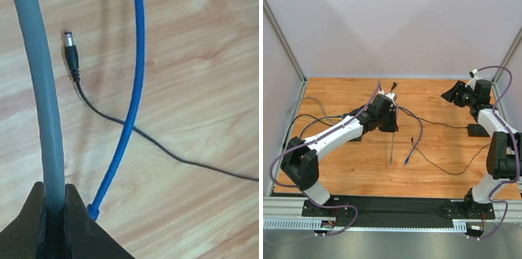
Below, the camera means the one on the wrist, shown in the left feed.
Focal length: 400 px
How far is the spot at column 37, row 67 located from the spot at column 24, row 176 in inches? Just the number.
7
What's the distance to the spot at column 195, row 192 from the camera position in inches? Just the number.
14
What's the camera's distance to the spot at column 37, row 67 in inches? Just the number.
4
